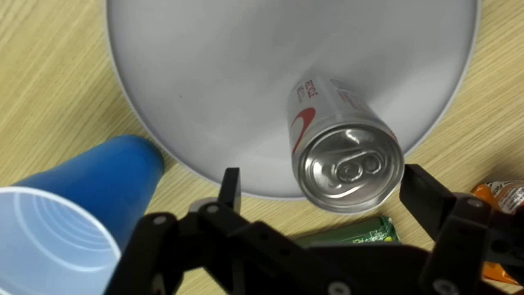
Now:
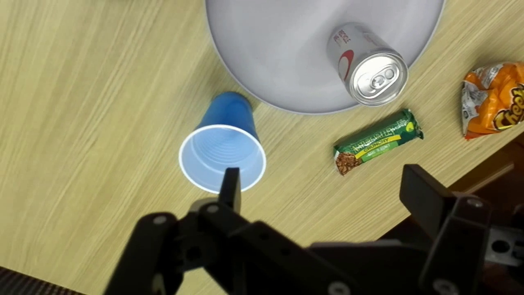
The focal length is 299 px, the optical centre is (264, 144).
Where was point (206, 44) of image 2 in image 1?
[108, 61]
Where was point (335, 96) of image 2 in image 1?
[286, 176]
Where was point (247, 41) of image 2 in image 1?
[168, 68]
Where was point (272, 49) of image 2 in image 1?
[205, 88]
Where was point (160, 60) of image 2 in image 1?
[35, 66]
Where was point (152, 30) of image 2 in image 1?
[28, 19]
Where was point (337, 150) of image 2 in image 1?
hidden
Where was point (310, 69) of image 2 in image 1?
[257, 129]
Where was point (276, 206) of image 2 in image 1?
out of view
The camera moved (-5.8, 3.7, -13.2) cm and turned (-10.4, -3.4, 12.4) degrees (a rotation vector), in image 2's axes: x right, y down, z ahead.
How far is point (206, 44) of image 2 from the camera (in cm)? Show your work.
Same point in image 1: (108, 61)
Lens distortion: small
With the camera's turn undone = (108, 61) rotated by (10.4, 3.4, -12.4) degrees = (101, 39)
Shift in x = 101 - 206 = -105 px
Pixels from centre = 101 - 264 = -163 px
Depth = (focal length * move right - pixels from centre * move ahead) / shift = (299 * (-5.8) - (-163) * (-13.2)) / (-105) = (-1734.2 - 2151.6) / (-105) = -3885.8 / (-105) = 37.0 cm
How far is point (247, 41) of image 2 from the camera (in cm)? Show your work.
Same point in image 1: (168, 68)
Lens distortion: small
With the camera's turn undone = (168, 68) rotated by (10.4, 3.4, -12.4) degrees = (162, 31)
Shift in x = 162 - 247 = -85 px
Pixels from centre = 162 - 264 = -102 px
Depth = (focal length * move right - pixels from centre * move ahead) / shift = (299 * (-5.8) - (-102) * (-13.2)) / (-85) = (-1734.2 - 1346.4) / (-85) = -3080.6 / (-85) = 36.2 cm
